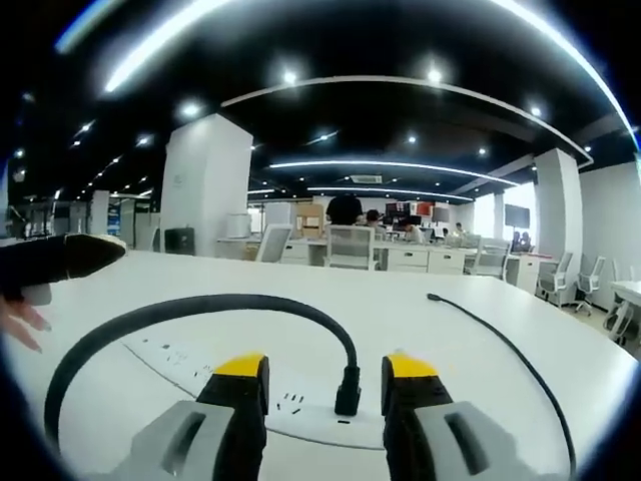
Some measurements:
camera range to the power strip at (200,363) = 0.17 m
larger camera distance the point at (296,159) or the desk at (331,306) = The point at (296,159)
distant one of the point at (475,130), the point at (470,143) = The point at (470,143)
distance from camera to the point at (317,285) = 0.52 m
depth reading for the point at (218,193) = 2.50 m
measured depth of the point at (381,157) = 4.70 m
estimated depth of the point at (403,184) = 5.38 m
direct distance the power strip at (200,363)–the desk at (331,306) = 0.25 m
